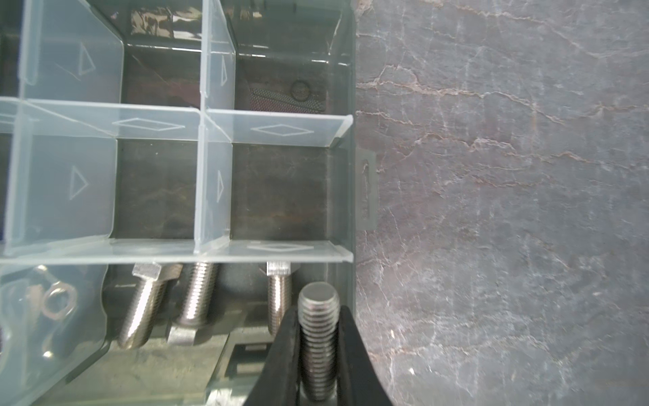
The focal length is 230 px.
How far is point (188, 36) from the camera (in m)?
0.152
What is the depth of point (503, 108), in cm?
19.2
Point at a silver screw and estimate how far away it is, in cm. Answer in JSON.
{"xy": [323, 322], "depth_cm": 6.9}
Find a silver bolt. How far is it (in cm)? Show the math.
Pixel: (192, 319)
Opposite edges: (184, 301), (208, 310)
Span in pixels = √((208 - 184)² + (310 - 301)²) = 26 px
Physical span ≈ 1.5 cm
Distance from the camera = focal length × physical span / span in pixels = 230 × 1.5 / 26 = 13.3 cm
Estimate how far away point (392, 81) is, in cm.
18.1
